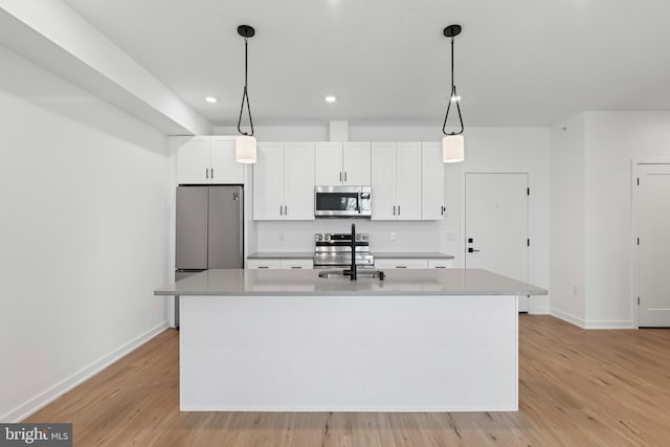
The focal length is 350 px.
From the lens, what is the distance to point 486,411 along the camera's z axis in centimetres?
241

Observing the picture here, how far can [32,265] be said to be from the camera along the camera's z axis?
248cm

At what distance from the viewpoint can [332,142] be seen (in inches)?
183

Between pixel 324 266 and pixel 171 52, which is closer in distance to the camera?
pixel 171 52

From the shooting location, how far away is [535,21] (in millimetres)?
2459

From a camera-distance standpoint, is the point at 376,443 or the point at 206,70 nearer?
the point at 376,443

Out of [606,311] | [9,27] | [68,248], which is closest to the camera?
[9,27]

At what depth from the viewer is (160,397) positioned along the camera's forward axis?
265 centimetres

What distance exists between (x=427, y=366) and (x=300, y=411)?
3.02 ft

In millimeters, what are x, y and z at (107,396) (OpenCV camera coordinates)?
(-1722, 1306, 2670)

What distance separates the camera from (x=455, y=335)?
2410 millimetres

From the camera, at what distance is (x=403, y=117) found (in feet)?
15.2

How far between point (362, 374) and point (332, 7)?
245cm

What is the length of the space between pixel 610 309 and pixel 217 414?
472 cm

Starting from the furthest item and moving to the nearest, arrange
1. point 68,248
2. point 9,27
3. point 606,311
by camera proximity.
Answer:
point 606,311 → point 68,248 → point 9,27

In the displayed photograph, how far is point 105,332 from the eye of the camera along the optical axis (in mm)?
3223

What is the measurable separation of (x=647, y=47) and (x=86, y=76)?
441 centimetres

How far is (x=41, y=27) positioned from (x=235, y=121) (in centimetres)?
280

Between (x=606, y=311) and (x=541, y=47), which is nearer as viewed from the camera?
(x=541, y=47)

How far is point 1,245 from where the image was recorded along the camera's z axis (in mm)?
2254

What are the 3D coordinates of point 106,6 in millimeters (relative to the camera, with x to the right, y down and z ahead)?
(-1487, -1408, 2295)

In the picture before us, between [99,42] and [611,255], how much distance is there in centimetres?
577

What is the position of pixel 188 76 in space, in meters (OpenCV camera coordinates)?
(-1.39, -1.40, 3.37)
